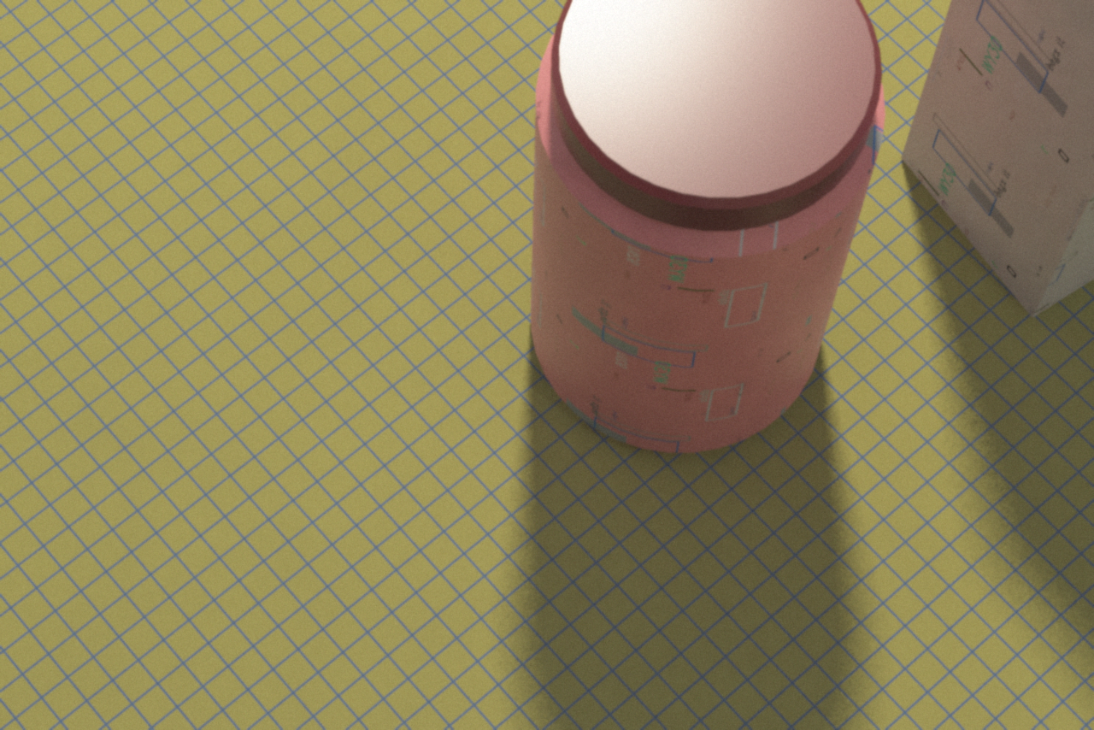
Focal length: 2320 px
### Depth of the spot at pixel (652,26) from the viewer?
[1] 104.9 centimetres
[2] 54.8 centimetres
2

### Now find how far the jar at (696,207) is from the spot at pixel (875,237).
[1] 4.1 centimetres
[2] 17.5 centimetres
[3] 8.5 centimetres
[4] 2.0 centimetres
2

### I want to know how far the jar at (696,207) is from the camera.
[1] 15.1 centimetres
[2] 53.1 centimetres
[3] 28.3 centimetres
2

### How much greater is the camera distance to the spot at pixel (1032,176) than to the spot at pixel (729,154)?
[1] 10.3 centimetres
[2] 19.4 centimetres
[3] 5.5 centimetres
1

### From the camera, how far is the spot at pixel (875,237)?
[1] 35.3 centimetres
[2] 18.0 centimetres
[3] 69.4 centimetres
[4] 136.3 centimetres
3

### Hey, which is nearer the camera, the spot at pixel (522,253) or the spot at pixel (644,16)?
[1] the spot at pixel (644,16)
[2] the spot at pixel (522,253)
1

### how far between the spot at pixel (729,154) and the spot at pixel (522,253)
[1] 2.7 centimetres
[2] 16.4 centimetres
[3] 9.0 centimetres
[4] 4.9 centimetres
2

